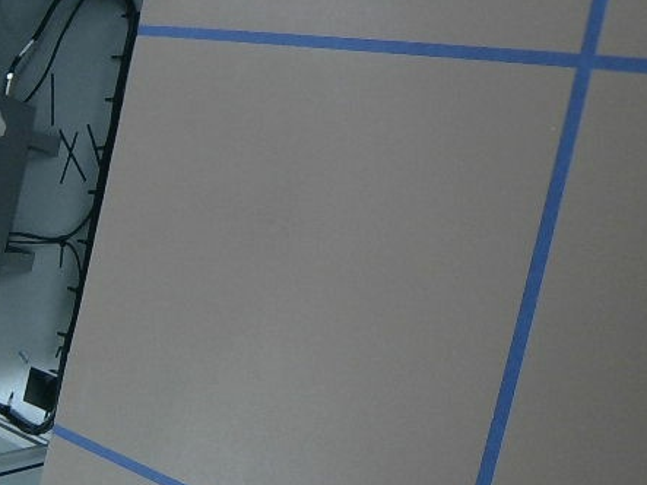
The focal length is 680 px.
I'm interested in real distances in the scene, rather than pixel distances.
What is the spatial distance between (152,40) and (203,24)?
0.185 ft

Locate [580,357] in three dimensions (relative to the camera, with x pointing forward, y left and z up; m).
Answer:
(0.468, -0.171, -0.077)

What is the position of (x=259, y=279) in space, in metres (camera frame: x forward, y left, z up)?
(0.567, 0.054, -0.031)

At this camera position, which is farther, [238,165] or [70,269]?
[70,269]

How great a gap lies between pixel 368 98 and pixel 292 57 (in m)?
0.079

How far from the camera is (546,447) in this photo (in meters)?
0.470

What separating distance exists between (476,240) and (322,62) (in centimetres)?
19.4

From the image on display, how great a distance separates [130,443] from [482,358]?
0.326 meters

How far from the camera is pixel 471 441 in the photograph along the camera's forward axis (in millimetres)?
489

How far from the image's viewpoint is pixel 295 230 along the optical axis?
55.8cm

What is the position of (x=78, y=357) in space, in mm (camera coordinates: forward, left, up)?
(635, 237, -111)

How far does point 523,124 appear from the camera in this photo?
49.6 cm

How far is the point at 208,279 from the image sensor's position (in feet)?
1.924

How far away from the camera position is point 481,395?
1.607ft

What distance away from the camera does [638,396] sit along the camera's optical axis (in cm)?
45.3

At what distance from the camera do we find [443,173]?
51.5cm

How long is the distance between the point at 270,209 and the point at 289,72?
116mm

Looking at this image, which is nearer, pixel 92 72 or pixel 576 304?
pixel 576 304

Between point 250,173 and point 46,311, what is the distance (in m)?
1.182

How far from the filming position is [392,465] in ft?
1.670

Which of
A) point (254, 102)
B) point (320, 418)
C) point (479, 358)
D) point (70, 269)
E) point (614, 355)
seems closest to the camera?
point (614, 355)

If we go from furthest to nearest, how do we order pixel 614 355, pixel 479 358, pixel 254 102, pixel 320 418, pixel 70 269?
pixel 70 269, pixel 254 102, pixel 320 418, pixel 479 358, pixel 614 355

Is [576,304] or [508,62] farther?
[508,62]
